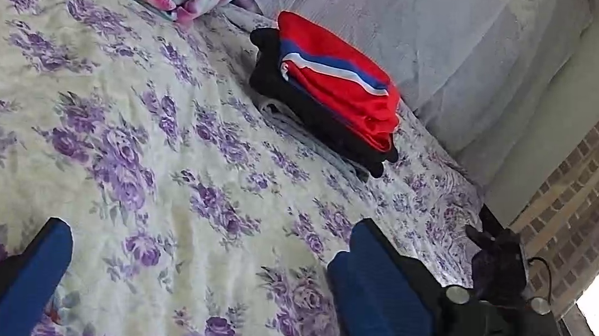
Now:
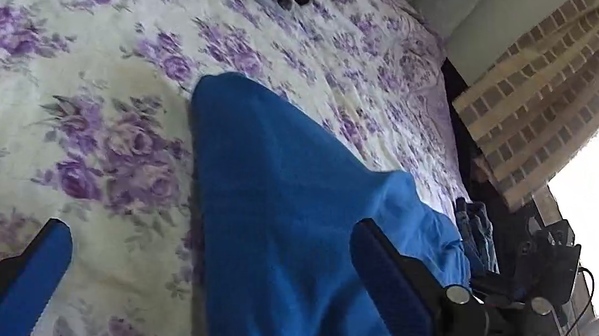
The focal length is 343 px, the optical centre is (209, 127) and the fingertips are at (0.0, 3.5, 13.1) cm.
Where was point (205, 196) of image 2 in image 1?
[354, 333]
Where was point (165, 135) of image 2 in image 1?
[323, 294]
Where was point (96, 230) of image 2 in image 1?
out of view
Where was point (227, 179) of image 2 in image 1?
[371, 322]
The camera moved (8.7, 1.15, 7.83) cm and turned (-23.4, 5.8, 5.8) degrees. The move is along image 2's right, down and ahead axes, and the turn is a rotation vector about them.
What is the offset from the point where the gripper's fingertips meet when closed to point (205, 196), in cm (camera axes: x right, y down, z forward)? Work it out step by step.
In image 1: (354, 333)
Lens distortion: too large to triangulate
Estimated depth ~ 14.8 cm
Right of the camera = (x - centre x) * depth / focal length = (205 - 209) * 14.8 / 343 = -0.2 cm
Down from the camera = (y - centre y) * depth / focal length = (196 - 127) * 14.8 / 343 = 3.0 cm
From the fingertips = (right, down, depth) - fingertips = (-0.2, 3.0, 14.8) - (0.0, 3.5, 13.1) = (-0.2, -0.5, 1.7) cm
Would the fingertips close on that exact spot? no
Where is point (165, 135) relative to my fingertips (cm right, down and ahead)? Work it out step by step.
In image 1: (323, 294)
Lens distortion: too large to triangulate
Estimated depth ~ 17.5 cm
Right of the camera = (x - centre x) * depth / focal length = (165 - 209) * 17.5 / 343 = -2.2 cm
Down from the camera = (y - centre y) * depth / focal length = (135 - 127) * 17.5 / 343 = 0.4 cm
From the fingertips = (right, down, depth) - fingertips = (-2.2, 0.4, 17.5) - (0.0, 3.5, 13.1) = (-2.2, -3.1, 4.4) cm
Would the fingertips close on that exact spot? no
